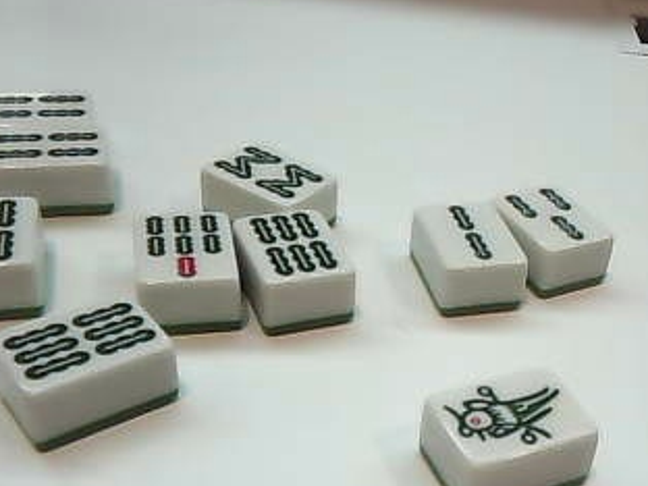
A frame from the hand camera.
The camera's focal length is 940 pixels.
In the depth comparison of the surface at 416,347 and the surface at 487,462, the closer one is the surface at 487,462.
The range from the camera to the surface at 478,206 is 36.2 cm.
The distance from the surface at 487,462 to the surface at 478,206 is 13.7 cm.
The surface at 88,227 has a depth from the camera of 38.1 cm.
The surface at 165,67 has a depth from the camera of 51.2 cm.
